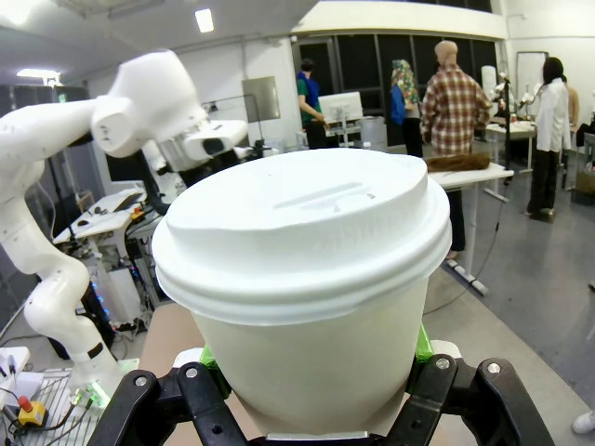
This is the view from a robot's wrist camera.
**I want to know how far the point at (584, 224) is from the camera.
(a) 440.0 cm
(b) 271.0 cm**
(b) 271.0 cm

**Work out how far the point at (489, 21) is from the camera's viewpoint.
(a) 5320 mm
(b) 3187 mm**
(a) 5320 mm

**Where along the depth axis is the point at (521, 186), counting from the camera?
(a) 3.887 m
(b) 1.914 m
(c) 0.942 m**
(a) 3.887 m

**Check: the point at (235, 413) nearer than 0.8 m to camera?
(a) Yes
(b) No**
(a) Yes

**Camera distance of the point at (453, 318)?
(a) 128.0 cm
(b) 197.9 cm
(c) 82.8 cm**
(b) 197.9 cm

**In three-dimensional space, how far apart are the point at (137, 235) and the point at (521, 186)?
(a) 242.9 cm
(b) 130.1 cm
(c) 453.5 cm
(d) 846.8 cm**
(c) 453.5 cm

